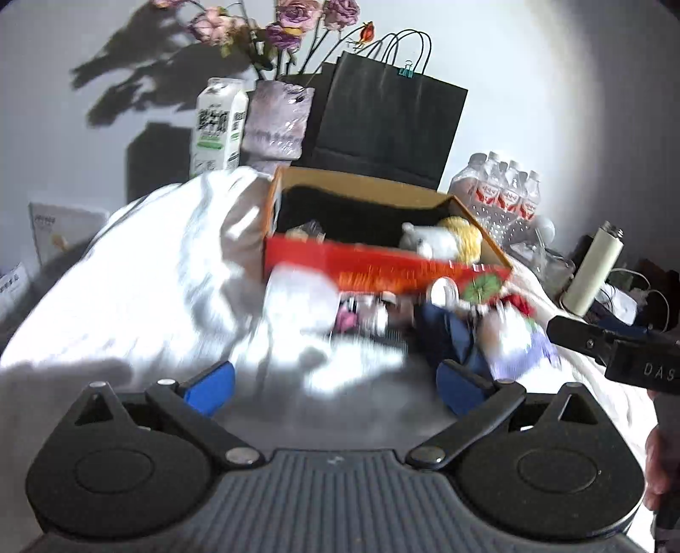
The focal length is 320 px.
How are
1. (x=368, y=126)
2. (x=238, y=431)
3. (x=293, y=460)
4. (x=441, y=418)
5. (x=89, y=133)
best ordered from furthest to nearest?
1. (x=89, y=133)
2. (x=368, y=126)
3. (x=441, y=418)
4. (x=238, y=431)
5. (x=293, y=460)

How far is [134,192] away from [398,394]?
2.665 feet

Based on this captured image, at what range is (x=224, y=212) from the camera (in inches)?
15.50

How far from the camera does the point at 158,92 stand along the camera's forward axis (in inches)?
22.24

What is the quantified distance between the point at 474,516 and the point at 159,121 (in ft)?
2.762

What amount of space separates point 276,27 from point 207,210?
11.88 inches

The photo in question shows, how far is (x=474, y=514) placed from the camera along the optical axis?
41 millimetres

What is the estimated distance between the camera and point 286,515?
4.3 cm

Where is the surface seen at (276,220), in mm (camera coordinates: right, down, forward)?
(-86, -90, 439)

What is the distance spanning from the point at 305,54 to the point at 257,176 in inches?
11.28

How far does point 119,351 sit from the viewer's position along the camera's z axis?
0.208m

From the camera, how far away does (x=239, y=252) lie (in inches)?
15.63

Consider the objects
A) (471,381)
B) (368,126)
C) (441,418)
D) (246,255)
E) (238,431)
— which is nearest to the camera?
(471,381)

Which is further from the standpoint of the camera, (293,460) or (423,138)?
(423,138)

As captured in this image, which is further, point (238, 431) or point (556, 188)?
point (556, 188)

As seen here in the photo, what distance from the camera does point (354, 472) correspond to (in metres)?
0.054

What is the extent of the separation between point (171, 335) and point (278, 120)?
0.433 metres

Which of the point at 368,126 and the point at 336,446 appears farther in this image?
the point at 368,126

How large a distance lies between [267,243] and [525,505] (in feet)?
1.031

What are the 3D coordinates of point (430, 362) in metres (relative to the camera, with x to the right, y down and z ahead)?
(0.086, 0.071, 0.276)

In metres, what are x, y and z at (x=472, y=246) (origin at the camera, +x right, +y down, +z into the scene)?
(0.186, -0.052, 0.407)

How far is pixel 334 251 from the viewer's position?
336 mm

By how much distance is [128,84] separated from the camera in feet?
1.780
